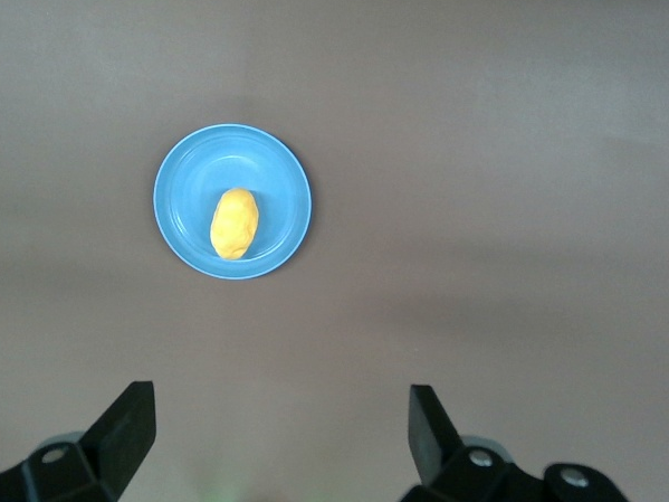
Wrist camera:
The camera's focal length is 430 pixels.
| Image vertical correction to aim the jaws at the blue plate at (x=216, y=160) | Up. |
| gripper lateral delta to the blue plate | 11.1 cm left. |
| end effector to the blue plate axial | 40.5 cm. |
